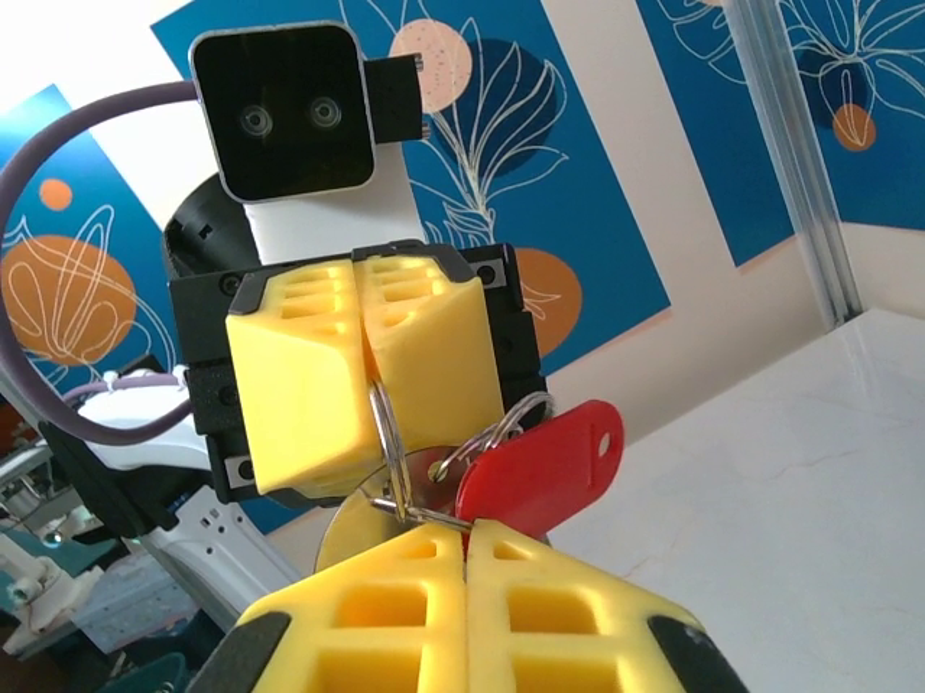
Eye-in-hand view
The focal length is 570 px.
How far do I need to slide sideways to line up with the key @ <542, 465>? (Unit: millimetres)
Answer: right 13 mm
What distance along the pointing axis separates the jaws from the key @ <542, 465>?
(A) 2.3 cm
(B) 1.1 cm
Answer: (B)
